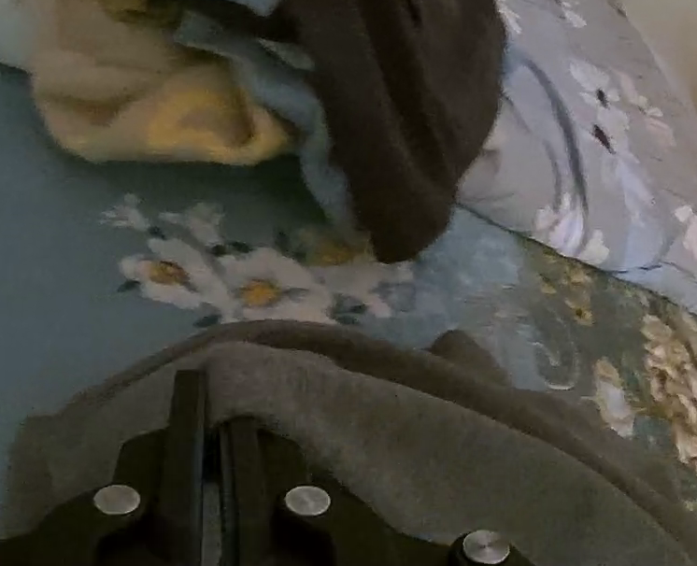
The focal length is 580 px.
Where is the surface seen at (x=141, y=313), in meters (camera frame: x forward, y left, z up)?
(0.331, 0.124, -0.020)

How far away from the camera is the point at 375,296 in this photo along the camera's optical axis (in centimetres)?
43.5

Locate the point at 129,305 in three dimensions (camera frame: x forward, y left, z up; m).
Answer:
(0.328, 0.131, -0.015)

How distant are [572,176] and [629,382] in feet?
0.768

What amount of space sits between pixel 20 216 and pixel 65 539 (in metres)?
0.304

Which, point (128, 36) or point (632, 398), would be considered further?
point (632, 398)

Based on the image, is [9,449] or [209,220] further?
[209,220]

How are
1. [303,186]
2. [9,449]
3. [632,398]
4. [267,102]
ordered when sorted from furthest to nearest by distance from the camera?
[632,398]
[303,186]
[267,102]
[9,449]

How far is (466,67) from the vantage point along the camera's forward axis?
478 mm

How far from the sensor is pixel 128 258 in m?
0.343

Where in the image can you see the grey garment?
(427, 437)

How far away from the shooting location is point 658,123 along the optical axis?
1.011 meters

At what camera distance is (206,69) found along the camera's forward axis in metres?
0.359

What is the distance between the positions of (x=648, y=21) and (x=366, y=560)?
2.604 meters

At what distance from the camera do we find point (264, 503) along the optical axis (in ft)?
0.265

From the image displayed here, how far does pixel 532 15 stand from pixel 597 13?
0.496 metres

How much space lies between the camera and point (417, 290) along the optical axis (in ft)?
1.517

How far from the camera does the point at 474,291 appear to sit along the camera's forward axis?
1.640 ft
